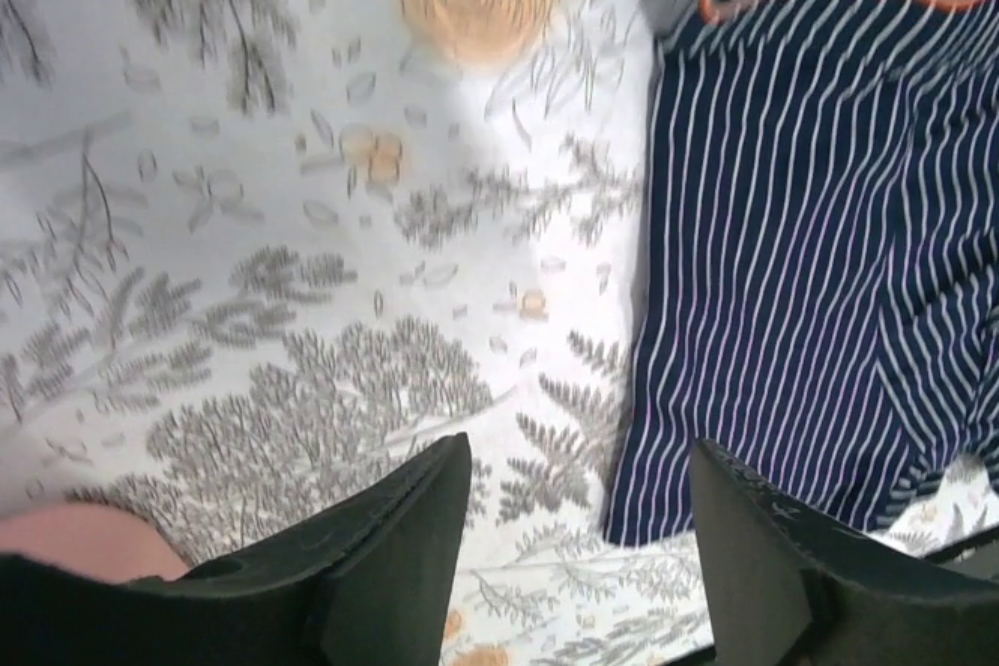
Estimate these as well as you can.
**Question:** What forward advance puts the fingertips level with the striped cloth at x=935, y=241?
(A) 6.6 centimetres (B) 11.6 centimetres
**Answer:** (B) 11.6 centimetres

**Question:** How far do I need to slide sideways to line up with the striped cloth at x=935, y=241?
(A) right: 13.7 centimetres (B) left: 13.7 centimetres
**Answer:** (A) right: 13.7 centimetres

